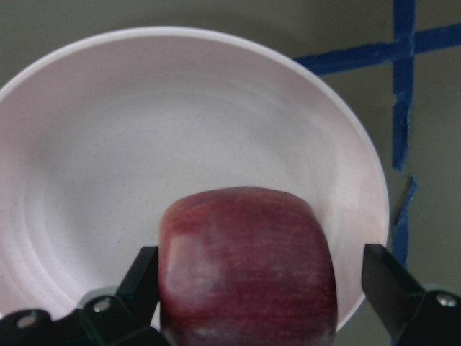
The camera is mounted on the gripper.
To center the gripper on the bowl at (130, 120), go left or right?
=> left
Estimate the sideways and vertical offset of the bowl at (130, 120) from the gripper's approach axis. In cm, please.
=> left 6.0 centimeters and up 6.2 centimeters
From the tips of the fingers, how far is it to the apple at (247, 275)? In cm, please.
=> about 4.5 centimeters
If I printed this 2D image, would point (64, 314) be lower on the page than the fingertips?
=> yes
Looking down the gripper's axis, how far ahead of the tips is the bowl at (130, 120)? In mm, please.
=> about 7 millimeters
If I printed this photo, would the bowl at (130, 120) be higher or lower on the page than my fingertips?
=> higher
